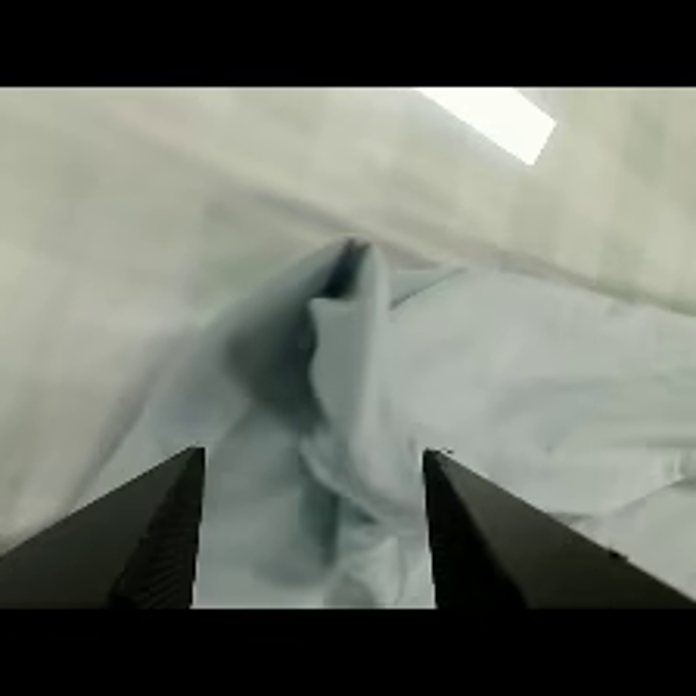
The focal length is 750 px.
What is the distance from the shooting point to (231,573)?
0.275m

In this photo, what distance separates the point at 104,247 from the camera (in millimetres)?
248

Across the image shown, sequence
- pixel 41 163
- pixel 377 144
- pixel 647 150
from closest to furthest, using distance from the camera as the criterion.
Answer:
pixel 41 163
pixel 377 144
pixel 647 150

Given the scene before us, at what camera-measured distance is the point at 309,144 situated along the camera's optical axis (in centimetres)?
29.4

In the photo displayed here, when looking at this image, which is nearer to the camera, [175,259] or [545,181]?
[175,259]

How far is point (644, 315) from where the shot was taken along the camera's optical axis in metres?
0.414

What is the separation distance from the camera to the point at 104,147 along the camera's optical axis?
24.6 cm

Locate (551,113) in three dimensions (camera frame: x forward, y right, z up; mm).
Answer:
(379, 115, 125)

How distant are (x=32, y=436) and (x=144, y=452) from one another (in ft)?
0.122

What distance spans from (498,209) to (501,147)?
3.0 centimetres

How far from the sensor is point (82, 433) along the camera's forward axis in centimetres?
24.7

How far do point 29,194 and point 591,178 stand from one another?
0.962ft

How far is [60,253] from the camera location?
0.240 meters

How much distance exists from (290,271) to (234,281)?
23mm

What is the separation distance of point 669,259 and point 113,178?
13.52 inches

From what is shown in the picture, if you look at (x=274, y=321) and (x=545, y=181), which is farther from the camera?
(x=545, y=181)

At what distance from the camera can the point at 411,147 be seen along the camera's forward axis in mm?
325

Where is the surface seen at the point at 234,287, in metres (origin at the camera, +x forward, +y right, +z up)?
(0.277, -0.033, 0.027)

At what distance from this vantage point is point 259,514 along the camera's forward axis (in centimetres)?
28.1

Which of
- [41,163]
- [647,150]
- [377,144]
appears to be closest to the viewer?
[41,163]

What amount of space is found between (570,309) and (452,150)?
0.342ft

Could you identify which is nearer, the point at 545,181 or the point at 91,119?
the point at 91,119

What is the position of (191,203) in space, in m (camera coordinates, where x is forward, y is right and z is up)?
(0.266, -0.047, 0.056)
